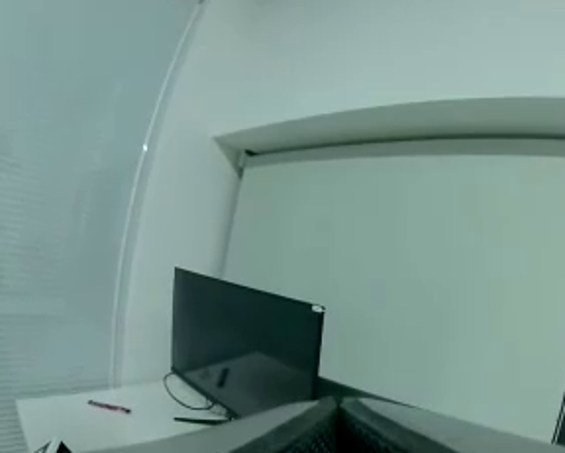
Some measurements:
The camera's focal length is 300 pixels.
**How far off is point (159, 306) from whoever took this picture? Use mm. A rough figure will do.**
Depth: 1205 millimetres.

**i need the depth for point (142, 142)
Use mm. A rough figure will do.**
It's 1154 millimetres away.

**How much farther into the scene does point (234, 279) lie than point (389, 187)? Use mm. A rough figure will do.**
About 352 millimetres further away.

**how far between point (159, 306) and point (564, 342)
Use mm. A rough figure will do.**
Approximately 1421 millimetres.

